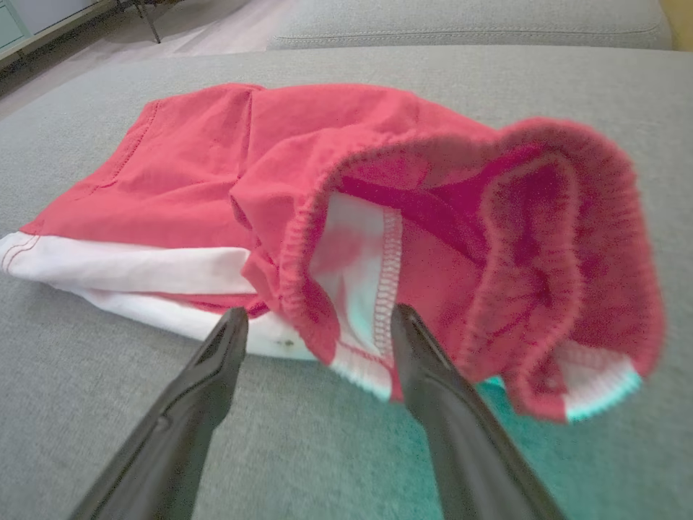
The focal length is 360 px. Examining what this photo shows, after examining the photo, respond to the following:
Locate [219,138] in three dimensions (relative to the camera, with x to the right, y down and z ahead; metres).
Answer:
(-0.074, -0.070, 0.205)

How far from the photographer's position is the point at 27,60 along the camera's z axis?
186.9cm

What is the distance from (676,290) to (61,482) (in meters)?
0.255

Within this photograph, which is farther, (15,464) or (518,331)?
(15,464)

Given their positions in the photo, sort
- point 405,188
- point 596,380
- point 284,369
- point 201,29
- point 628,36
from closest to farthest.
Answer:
point 596,380 < point 405,188 < point 284,369 < point 628,36 < point 201,29

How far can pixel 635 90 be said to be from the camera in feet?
0.783

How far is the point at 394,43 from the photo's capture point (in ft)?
1.661

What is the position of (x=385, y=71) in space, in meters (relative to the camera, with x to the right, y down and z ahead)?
(0.030, -0.149, 0.297)

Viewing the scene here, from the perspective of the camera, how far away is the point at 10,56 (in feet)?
5.476

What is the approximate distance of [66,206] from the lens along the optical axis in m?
0.190

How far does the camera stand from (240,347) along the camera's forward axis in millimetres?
92

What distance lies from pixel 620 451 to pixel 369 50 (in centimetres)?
35.2

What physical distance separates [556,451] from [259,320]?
0.109 meters

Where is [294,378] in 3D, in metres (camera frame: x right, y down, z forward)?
(-0.020, 0.047, 0.137)

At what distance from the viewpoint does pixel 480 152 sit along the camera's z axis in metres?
0.098

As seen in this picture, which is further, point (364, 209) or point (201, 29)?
point (201, 29)

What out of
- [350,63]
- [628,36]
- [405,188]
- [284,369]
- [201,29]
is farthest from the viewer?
[201,29]

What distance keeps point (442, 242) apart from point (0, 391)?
0.715 feet

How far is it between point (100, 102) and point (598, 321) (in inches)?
17.35

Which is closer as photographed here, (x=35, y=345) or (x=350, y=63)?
(x=35, y=345)

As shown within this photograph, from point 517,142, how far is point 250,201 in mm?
83

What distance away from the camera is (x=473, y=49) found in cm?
32.0

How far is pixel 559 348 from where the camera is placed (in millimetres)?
107
